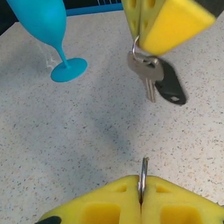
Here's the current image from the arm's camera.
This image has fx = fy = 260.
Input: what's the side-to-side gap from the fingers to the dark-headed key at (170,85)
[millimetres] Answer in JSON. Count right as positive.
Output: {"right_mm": 17}
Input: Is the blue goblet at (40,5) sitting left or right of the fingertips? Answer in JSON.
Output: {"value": "left"}
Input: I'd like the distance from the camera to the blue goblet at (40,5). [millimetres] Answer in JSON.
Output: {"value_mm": 382}
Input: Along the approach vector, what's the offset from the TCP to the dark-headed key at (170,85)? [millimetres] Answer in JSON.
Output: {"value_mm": 76}
